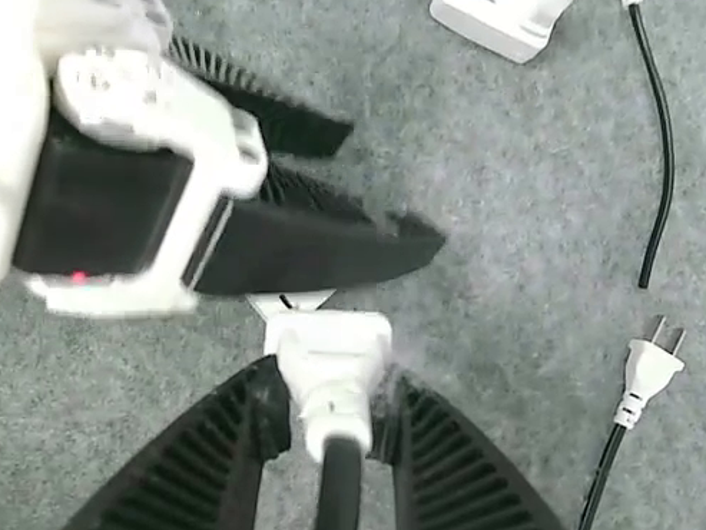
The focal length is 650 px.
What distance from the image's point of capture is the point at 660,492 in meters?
0.30

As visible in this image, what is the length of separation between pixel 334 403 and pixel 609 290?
0.23 m

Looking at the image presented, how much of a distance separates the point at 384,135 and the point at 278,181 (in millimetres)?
161

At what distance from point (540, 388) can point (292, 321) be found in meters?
0.19

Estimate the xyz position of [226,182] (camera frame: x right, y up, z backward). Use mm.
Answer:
(-22, 14, -111)

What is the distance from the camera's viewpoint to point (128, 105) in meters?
0.10

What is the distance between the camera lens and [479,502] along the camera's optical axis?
0.306ft

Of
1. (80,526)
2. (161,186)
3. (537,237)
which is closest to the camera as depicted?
(80,526)

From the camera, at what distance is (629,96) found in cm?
32.0

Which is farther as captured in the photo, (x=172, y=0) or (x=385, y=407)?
(x=172, y=0)

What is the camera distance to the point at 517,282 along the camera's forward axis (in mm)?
290

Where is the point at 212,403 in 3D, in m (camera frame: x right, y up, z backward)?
(-0.025, -0.024, -0.113)

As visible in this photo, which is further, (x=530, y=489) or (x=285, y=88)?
(x=285, y=88)

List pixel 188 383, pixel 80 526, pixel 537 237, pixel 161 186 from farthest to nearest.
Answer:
pixel 537 237 > pixel 188 383 > pixel 161 186 > pixel 80 526

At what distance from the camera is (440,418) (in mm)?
114

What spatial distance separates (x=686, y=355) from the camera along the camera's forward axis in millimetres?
316

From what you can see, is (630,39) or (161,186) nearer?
(161,186)

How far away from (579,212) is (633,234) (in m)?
0.03

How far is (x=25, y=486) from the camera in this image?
232 mm

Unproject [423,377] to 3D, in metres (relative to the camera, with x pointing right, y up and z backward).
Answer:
(0.030, -0.048, -0.275)

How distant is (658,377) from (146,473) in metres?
0.26

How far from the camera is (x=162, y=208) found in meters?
0.11

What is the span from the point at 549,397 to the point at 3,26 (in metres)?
0.26
